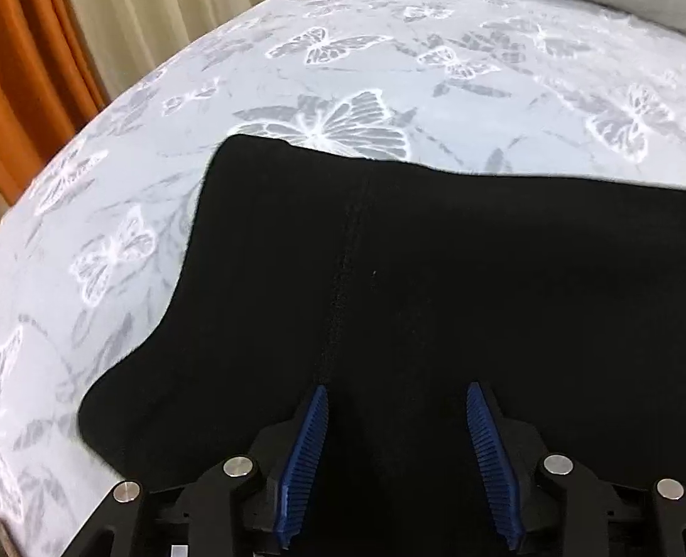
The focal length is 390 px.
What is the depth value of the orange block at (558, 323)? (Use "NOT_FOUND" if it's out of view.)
NOT_FOUND
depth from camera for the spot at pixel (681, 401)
approx. 9.8 centimeters
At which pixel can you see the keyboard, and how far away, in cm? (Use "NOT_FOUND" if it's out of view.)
NOT_FOUND
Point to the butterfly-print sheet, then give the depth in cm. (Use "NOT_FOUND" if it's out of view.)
(460, 81), 27.6 centimeters
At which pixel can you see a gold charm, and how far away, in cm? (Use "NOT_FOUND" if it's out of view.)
NOT_FOUND
